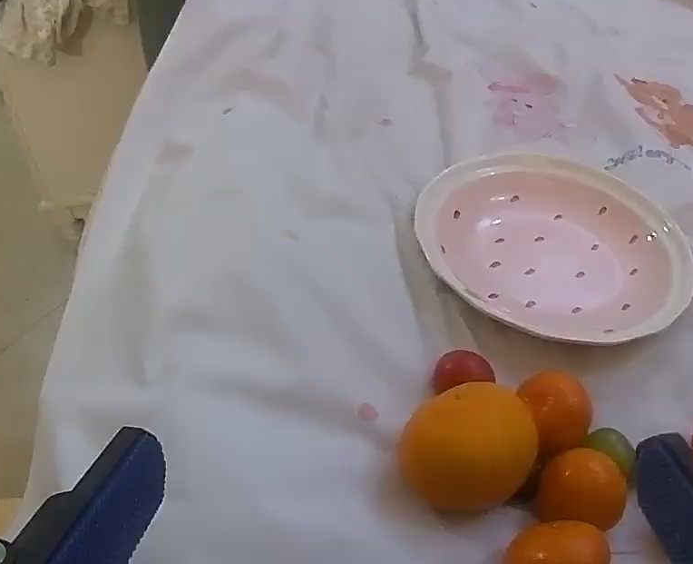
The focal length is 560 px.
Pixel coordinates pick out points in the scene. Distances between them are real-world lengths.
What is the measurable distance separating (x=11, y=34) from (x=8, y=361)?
579 mm

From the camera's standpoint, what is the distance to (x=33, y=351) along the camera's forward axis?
92.1 cm

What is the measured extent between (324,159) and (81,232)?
0.844m

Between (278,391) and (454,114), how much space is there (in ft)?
1.064

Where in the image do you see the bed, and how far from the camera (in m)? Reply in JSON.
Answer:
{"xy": [306, 129], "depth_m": 0.464}

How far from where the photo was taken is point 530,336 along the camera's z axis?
0.314 metres

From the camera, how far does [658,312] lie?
0.309 m

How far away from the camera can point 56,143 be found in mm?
915

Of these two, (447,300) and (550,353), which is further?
(447,300)

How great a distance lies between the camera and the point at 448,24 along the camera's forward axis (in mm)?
625

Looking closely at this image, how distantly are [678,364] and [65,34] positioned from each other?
2.881 feet

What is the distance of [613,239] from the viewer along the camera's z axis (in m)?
0.388

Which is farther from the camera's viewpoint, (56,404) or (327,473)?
(56,404)

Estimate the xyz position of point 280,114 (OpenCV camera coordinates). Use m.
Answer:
(-0.059, -0.145, 0.473)

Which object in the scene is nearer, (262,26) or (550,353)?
(550,353)

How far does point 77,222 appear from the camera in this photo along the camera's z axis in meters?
1.060

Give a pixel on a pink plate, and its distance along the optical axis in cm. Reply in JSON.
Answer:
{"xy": [664, 242], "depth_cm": 35.7}

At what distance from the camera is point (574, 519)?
0.705ft

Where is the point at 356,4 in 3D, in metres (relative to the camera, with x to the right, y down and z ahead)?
(0.006, -0.353, 0.650)

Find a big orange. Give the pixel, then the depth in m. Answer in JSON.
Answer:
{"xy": [469, 460], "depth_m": 0.220}
